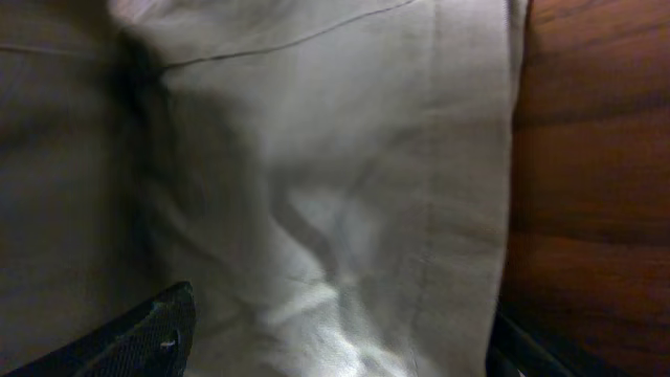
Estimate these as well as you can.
Q1. Distance of the spot at (322,177) from the lens?
A. 0.126 meters B. 0.088 meters
A1. A

Q2. Which is farther out, the spot at (319,46) or the spot at (556,161)?
A. the spot at (319,46) B. the spot at (556,161)
A2. A

Q3. Estimate how far from the lens the spot at (387,212) is.
A. 0.466 meters B. 0.178 meters C. 0.110 meters D. 0.288 meters
A3. C

